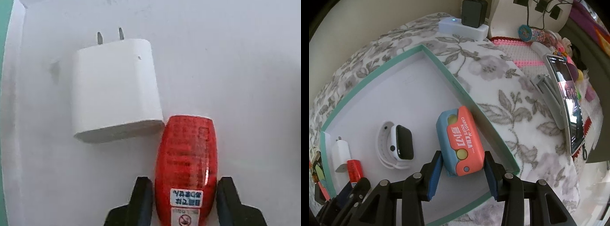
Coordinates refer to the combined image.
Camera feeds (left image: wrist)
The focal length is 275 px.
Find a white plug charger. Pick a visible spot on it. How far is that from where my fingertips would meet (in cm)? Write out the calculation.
Where the fingertips would meet: at (181, 187), depth ≈ 13.1 cm
White plug charger: at (116, 95), depth ≈ 11.8 cm
Ahead = object depth - fingertip depth = 11.8 - 13.1 = -1.3 cm
Right of the fingertips ≈ -2.9 cm
Down from the fingertips ≈ -4.4 cm
Straight-line distance = √(ahead² + right² + down²) = √((-1.3)² + (-2.9)² + (-4.4)²) = 5.4 cm
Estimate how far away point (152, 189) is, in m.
0.126
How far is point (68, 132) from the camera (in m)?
0.141
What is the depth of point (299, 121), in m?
0.143
